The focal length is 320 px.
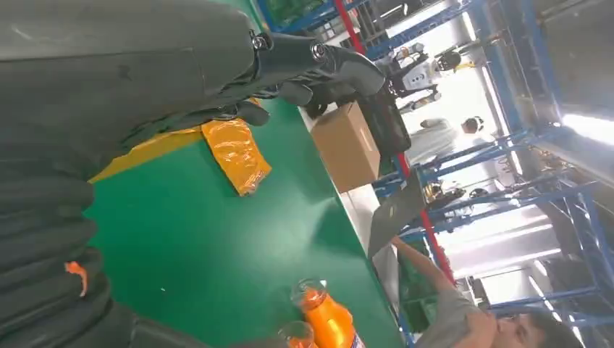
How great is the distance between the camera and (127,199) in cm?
31.0

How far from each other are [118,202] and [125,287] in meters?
0.080

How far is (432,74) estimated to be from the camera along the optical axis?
3480 millimetres

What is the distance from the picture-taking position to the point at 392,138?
193.8 centimetres

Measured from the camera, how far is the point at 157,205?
0.341 meters

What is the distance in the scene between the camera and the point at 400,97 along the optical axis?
12.151 feet

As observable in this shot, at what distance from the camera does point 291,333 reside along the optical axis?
1.418 ft

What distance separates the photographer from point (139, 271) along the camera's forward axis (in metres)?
0.292

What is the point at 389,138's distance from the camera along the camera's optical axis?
194.3 cm

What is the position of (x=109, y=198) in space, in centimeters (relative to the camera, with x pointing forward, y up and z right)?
(29.3, -2.1, -18.4)

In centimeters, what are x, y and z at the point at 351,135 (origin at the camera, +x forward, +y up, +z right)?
(89.7, 11.5, 13.3)

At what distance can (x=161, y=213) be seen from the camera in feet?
1.118

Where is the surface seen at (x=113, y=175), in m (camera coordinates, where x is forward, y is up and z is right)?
(0.306, 0.001, -0.189)
